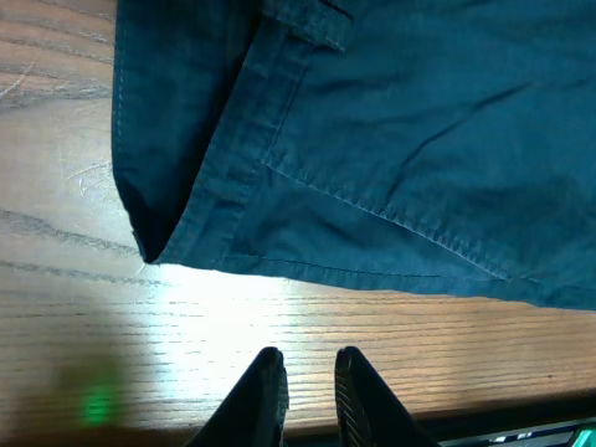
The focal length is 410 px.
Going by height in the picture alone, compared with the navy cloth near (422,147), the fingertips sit lower.
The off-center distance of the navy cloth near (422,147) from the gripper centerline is 2.1 in right.
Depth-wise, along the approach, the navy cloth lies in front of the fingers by 4.5 in.
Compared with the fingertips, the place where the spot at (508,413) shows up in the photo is lower.
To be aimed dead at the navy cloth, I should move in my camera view up.
